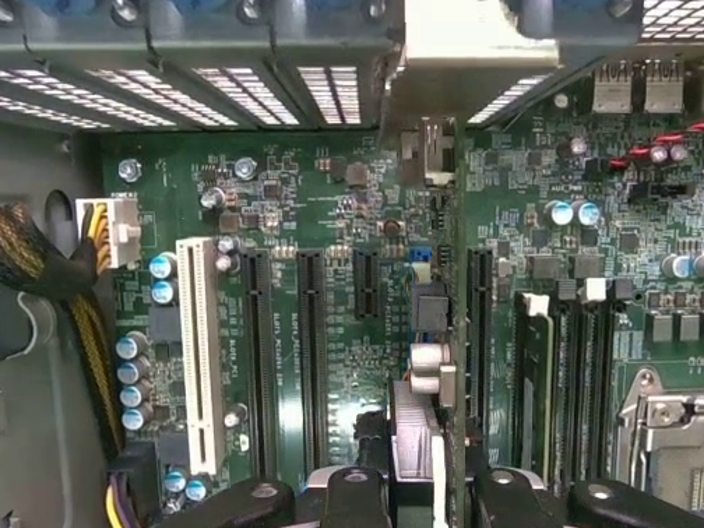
**Question:** Seen from the camera, which is farther off, the point at x=389, y=280 or the point at x=331, y=106? Use a full sentence.
**Answer:** Between the point at x=389, y=280 and the point at x=331, y=106, the more distant from the lens is the point at x=389, y=280.

**Question:** Determine whether the point at x=309, y=521 is located at a distance greater than 0.076 m from the camera.
**Answer:** yes

**Question:** the point at x=372, y=105 or the point at x=541, y=523 nearer to camera
Use a full sentence.
**Answer:** Between the point at x=372, y=105 and the point at x=541, y=523, the lens is nearest to the point at x=541, y=523.

**Question:** distance from camera to the point at x=449, y=136? No need to be exact. Use a full sentence.
**Answer:** The distance between the lens and the point at x=449, y=136 is 0.12 m.

**Question:** From the camera, how far is the point at x=27, y=439? No need to be exact. Use a full sentence.
**Answer:** The point at x=27, y=439 is at a depth of 0.17 m.

**Question:** How far is it from the point at x=449, y=136 over to the point at x=331, y=106? No need to be exact. Use a full sentence.
**Answer:** The actual distance between the point at x=449, y=136 and the point at x=331, y=106 is close to 0.04 m.

